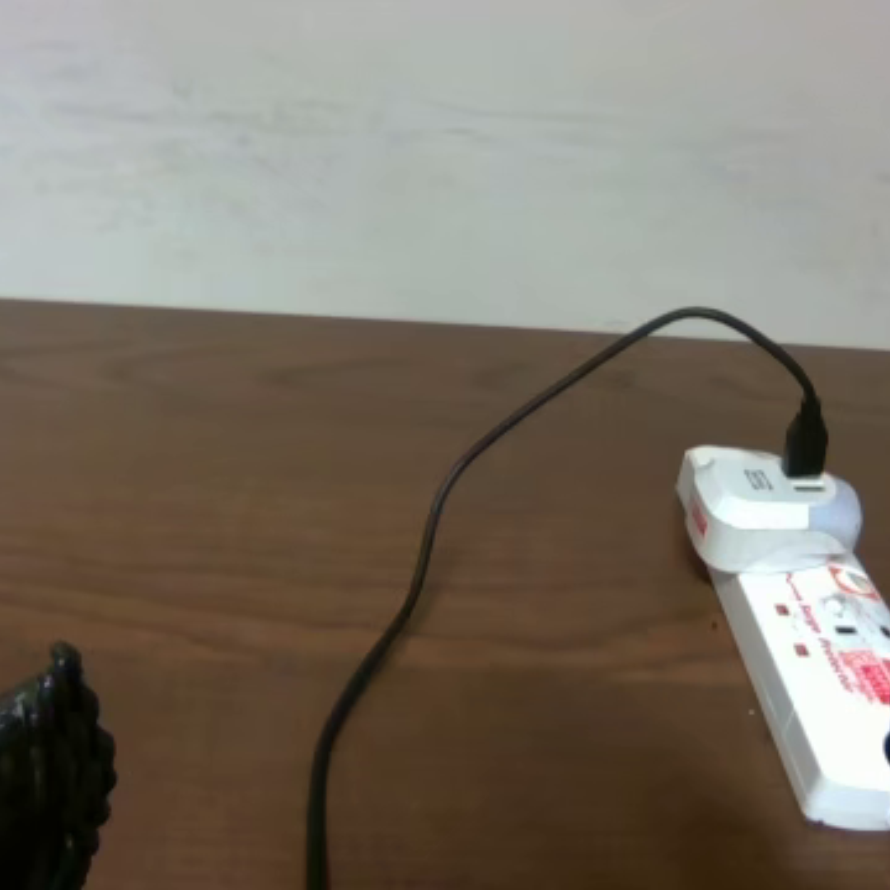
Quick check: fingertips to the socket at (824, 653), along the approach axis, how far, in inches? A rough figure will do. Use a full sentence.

To be level with the socket at (824, 653), the gripper must still advance 7 inches.

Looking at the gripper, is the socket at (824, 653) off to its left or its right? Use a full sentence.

To grasp the socket at (824, 653), the jaws have to slide right.

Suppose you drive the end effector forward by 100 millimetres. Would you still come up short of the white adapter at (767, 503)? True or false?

True.

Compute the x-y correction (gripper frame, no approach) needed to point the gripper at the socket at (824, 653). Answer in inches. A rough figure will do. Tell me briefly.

You'd move 5 inches to the right and 5 inches down.

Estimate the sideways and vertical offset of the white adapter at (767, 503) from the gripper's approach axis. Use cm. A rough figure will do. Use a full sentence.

The gripper should go 12 centimetres to the right and 9 centimetres down.

